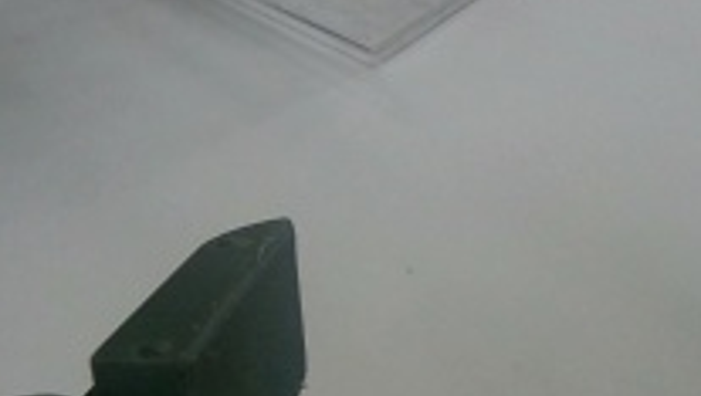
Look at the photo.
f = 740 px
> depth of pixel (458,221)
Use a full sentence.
The estimated depth of pixel (458,221) from the camera is 8.9 in.
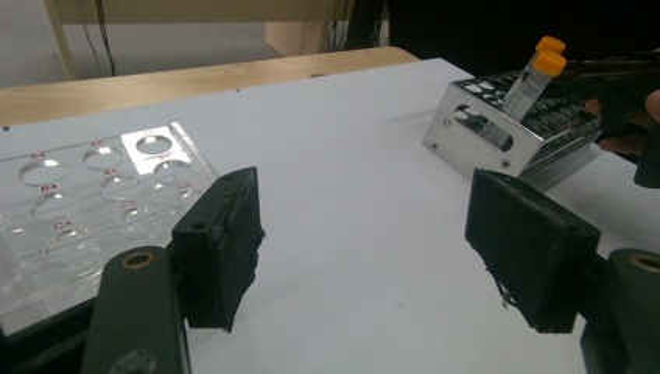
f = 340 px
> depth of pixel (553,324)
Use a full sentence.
The estimated depth of pixel (553,324) from the camera is 2.9 in.
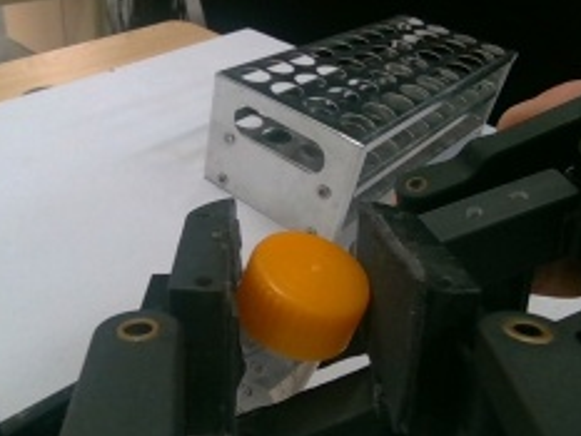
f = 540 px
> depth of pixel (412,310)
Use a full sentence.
The estimated depth of pixel (412,310) from the camera is 3.1 in.
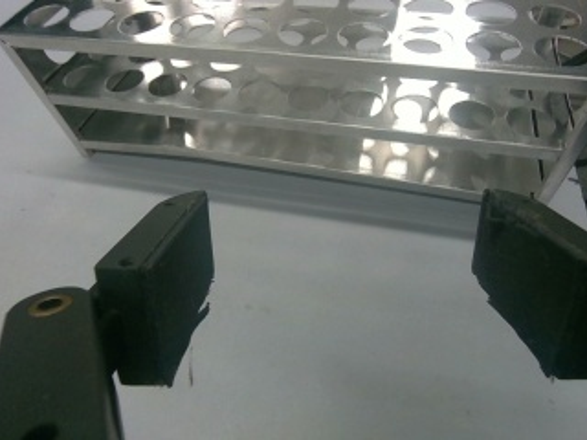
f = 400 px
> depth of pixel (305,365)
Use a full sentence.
The estimated depth of pixel (305,365) from the camera is 5.9 in.
